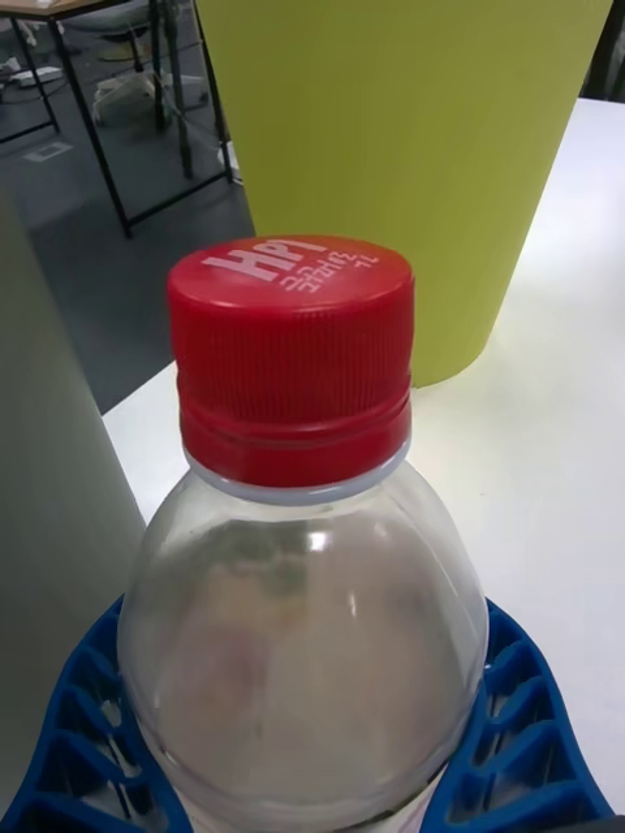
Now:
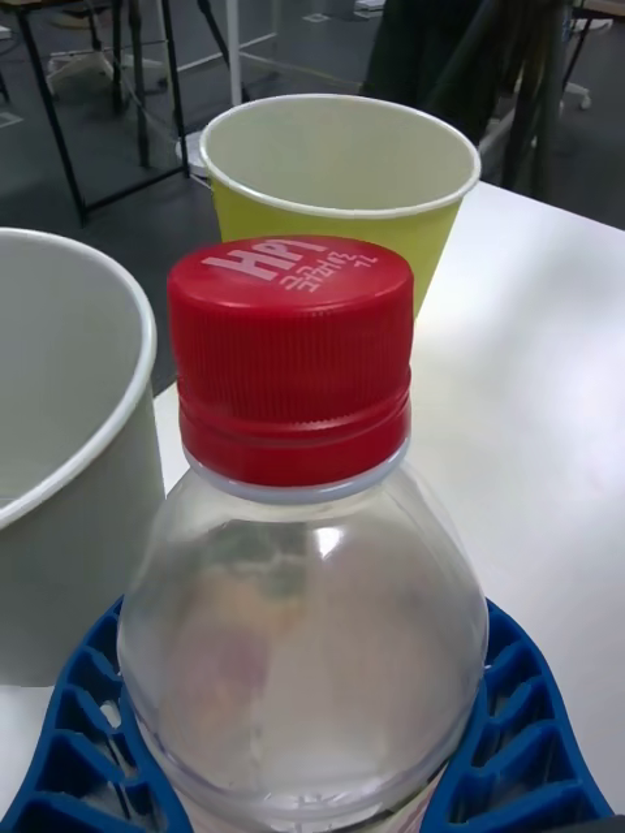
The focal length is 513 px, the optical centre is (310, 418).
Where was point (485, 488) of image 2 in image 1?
out of view
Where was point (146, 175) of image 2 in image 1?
[188, 184]
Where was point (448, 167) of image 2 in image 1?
out of view
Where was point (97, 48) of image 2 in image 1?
[139, 71]
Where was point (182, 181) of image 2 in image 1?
[225, 186]
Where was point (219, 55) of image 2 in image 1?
hidden
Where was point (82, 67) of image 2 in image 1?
[126, 91]
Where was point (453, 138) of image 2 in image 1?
out of view
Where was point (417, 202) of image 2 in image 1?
hidden
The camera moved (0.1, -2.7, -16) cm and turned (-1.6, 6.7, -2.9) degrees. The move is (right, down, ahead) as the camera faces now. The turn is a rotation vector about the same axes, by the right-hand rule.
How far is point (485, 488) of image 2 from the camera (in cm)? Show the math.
Match in image 1: out of view, so can't triangulate
Estimated depth ≈ 46.0 cm
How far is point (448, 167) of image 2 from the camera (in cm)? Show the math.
Match in image 1: out of view, so can't triangulate
Estimated depth ≈ 40.6 cm
